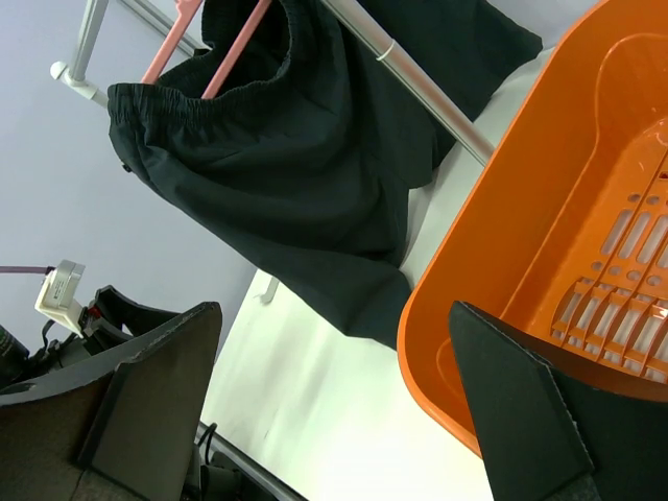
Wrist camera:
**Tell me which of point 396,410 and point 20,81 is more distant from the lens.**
point 20,81

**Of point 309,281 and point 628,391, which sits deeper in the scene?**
point 309,281

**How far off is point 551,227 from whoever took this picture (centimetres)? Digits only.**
39.6

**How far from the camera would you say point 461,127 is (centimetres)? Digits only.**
43.8

